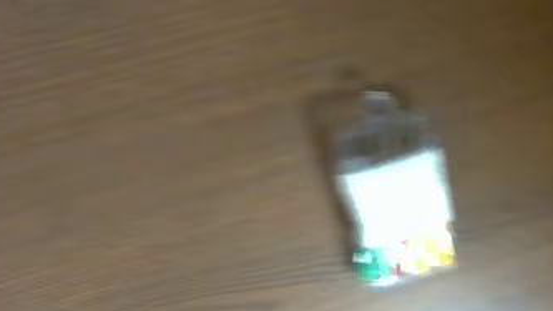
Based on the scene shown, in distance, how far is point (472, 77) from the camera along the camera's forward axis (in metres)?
0.372

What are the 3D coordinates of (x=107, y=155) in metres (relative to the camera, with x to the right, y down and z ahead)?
(-0.105, 0.001, 0.359)

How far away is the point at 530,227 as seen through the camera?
14.84 inches

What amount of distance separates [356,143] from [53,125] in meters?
0.190

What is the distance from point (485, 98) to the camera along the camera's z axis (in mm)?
372

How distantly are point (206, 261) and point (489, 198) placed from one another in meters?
0.204

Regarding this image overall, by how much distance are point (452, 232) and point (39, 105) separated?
0.935 feet

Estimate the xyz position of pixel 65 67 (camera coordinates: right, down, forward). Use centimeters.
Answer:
(-12.8, -5.4, 35.7)

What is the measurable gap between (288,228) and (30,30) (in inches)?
7.90

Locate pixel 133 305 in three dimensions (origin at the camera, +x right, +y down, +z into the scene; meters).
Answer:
(-0.092, 0.098, 0.361)

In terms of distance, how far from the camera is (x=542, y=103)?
1.231 ft

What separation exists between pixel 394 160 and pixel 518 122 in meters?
0.114

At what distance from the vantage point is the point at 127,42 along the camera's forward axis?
359mm

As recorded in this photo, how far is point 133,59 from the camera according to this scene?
35.9 cm

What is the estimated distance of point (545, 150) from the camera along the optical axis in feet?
1.234

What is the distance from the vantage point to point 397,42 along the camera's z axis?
1.208ft

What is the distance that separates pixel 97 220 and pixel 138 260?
36 mm

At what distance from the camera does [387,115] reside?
1.197 feet
